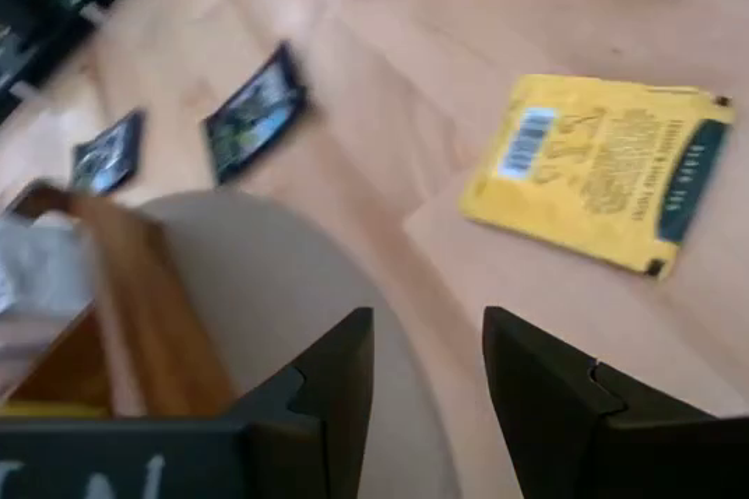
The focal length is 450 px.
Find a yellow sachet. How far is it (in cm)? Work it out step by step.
Position in the image: (588, 182)
Opposite edges: (502, 127), (701, 191)
Size in the image = sqrt((701 - 502)^2 + (191 - 127)^2) = 209 px
Actual size: about 7.2 cm
Depth = focal length * actual size / size in the image = 450 * 7.2 / 209 = 15.5 cm
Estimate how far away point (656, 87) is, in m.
0.16
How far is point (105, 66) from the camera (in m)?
0.40
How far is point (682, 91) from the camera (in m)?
0.15
